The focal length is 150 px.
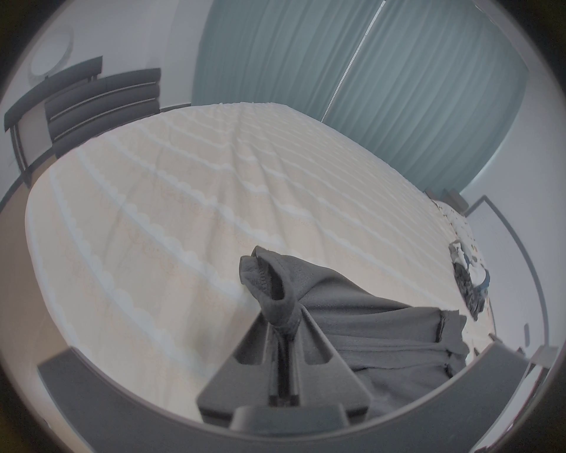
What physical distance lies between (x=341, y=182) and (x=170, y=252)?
0.406 metres

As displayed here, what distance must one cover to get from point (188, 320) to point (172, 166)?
23.5cm

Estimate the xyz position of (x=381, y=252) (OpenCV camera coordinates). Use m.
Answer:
(0.197, 0.052, 0.271)

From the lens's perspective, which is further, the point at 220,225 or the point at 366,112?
the point at 366,112

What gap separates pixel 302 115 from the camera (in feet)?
3.042

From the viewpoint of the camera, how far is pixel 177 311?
0.109m

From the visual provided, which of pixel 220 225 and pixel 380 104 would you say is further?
pixel 380 104

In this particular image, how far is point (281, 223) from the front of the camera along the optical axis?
220 mm

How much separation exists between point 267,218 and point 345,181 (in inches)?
11.99

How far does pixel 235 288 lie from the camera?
5.69 inches

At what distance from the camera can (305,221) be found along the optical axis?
0.794 ft

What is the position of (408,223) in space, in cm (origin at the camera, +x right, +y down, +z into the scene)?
(42.6, -0.9, 42.6)

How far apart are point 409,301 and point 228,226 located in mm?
343

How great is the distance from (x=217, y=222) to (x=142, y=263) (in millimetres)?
96

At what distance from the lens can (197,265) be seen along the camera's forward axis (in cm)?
14.3

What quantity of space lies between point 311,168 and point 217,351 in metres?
0.396

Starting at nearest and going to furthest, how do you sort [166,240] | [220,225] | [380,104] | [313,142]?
[166,240] → [220,225] → [313,142] → [380,104]

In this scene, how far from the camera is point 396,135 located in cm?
107.7

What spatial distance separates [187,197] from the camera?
0.614ft

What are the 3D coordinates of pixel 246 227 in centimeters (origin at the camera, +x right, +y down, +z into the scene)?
(-4.6, 0.1, 19.3)

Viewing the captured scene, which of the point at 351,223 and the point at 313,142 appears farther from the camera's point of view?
the point at 313,142

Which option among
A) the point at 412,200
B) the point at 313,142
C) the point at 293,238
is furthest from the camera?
the point at 412,200

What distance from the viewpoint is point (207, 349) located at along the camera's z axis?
100 millimetres
